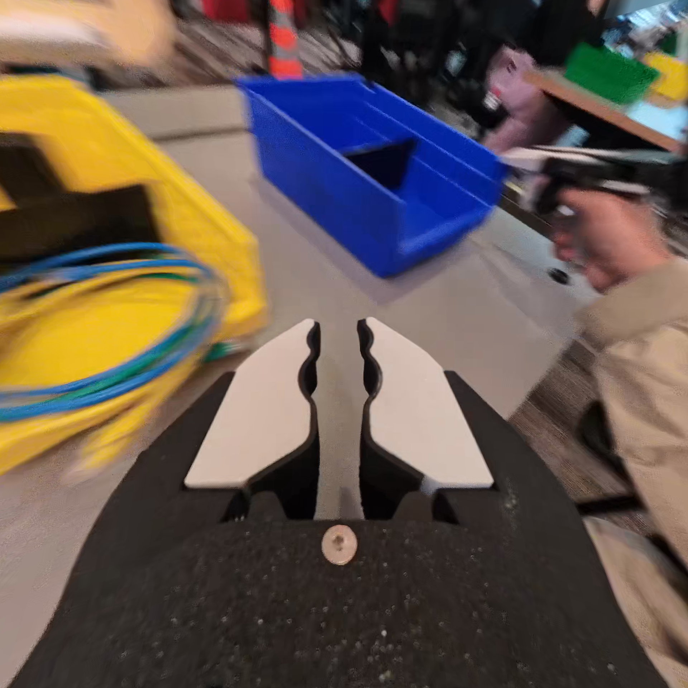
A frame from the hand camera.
<question>Which one is deeper in the image, the spot at (467,255) or the spot at (642,383)?</question>
<answer>The spot at (467,255)</answer>
<question>90 centimetres — is the spot at (527,53) closer than that to the camera? Return a boolean.</question>
<answer>False</answer>
<question>So how far is the spot at (314,60) from the spot at (467,255)? No need to be exact. Spell it out.</question>
<answer>Three hundred eighty centimetres</answer>
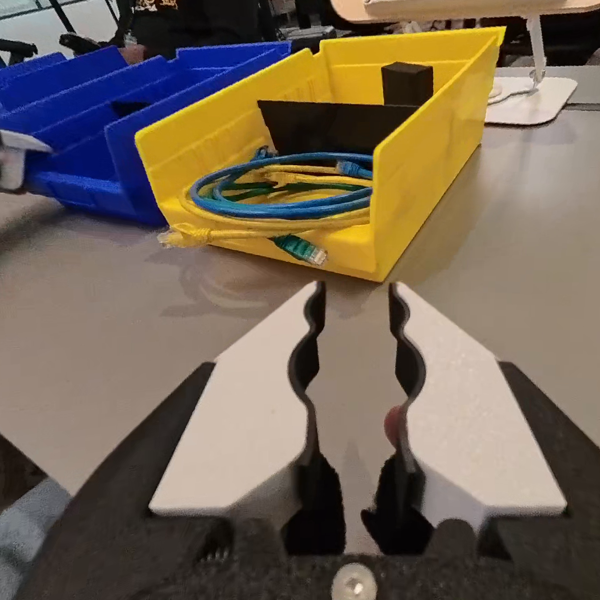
<question>Which one is deeper in the image, the spot at (367,51) or the spot at (455,334)?</question>
<answer>The spot at (367,51)</answer>
<question>17 centimetres — is the spot at (427,456) closer than that to the camera? Return a boolean.</question>
<answer>True</answer>
<question>So how far is the spot at (45,437) from the spot at (76,460)? No need to be exact. Spell it out.</question>
<answer>Three centimetres</answer>
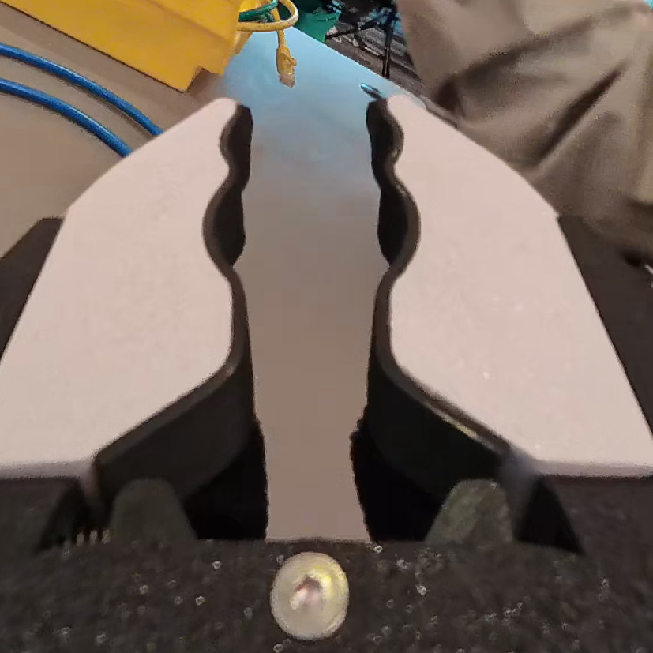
<question>Which one is deeper in the image, the spot at (593,23) or the spot at (324,15)?</question>
<answer>The spot at (324,15)</answer>
<question>80 centimetres — is the spot at (358,226) closer than that to the camera? Return a boolean.</question>
<answer>True</answer>
<question>So how far is the spot at (324,15) from the spot at (358,226)? No need to be exact. Spell it out.</question>
<answer>Two hundred forty-five centimetres</answer>
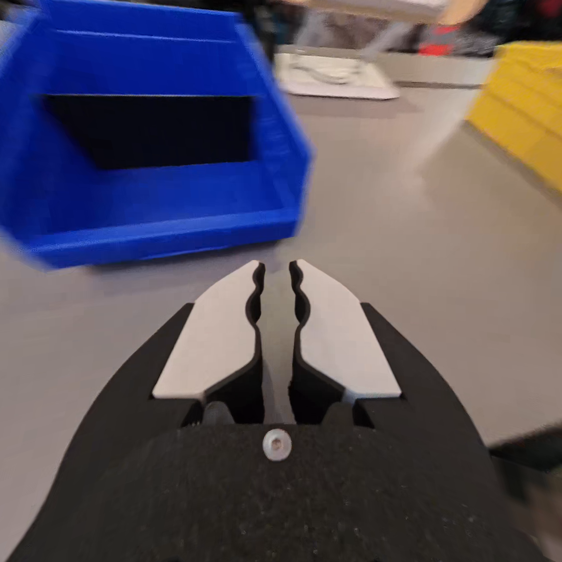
<question>Which one is deeper in the image, the spot at (20,254) or the spot at (16,400)?</question>
<answer>The spot at (20,254)</answer>
<question>10 centimetres — is the spot at (280,125) closer than that to the camera? Return a boolean.</question>
<answer>False</answer>
<question>So how far is the spot at (16,400) from the spot at (1,296)? No need to be exact. Spell it out.</question>
<answer>Nine centimetres</answer>
